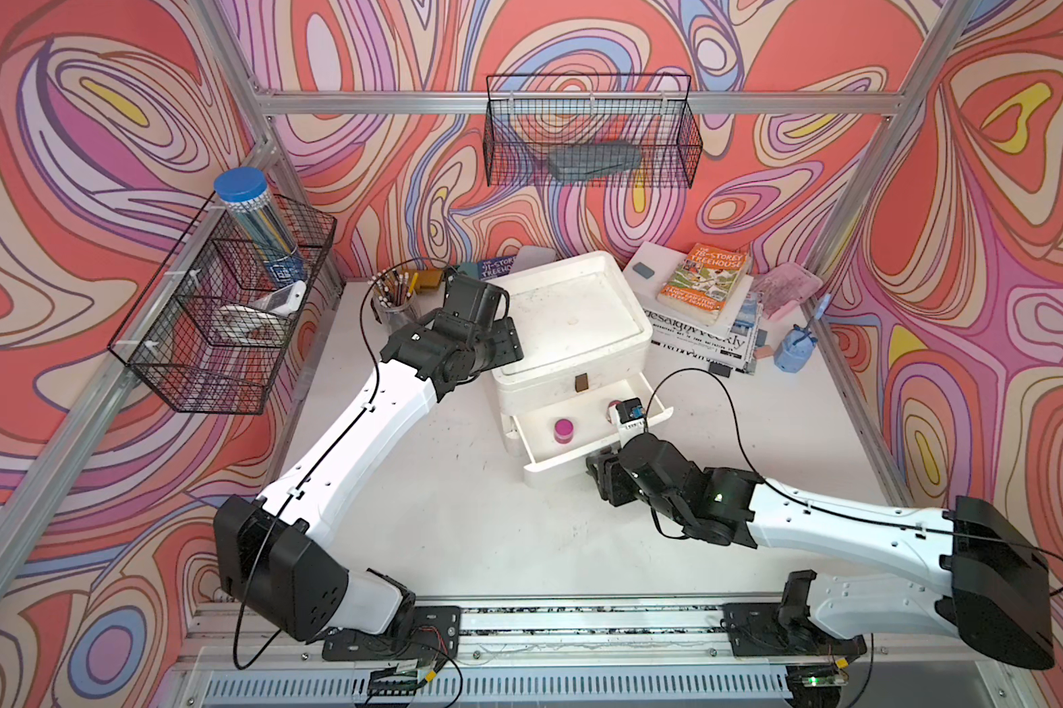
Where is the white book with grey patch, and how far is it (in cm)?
(647, 270), 111.7 cm
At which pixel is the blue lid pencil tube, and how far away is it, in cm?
(245, 191), 70.0 cm
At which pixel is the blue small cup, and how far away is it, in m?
(794, 345), 1.002 m
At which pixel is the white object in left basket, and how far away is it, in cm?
(264, 320), 72.1 cm
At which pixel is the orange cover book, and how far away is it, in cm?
(703, 281), 105.0 cm
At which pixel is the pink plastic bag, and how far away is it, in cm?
(778, 288), 119.3 cm
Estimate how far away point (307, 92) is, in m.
0.899
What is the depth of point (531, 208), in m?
1.121
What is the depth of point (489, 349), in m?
0.676
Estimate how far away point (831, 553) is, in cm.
50.7
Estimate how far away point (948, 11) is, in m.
0.798
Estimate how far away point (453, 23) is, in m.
0.834
